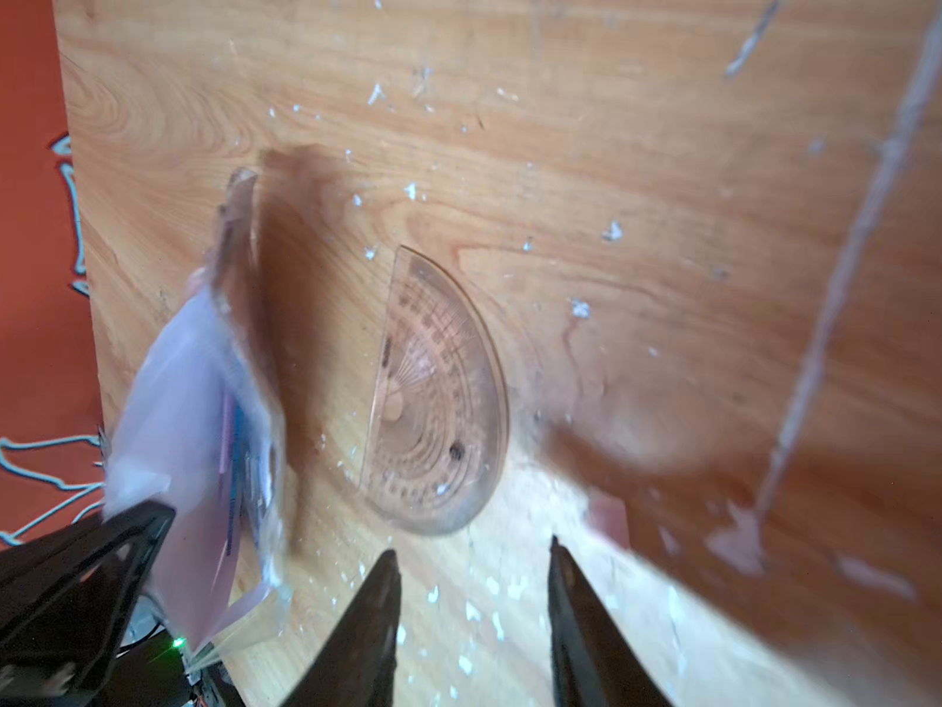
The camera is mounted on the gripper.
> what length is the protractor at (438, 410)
9 centimeters.
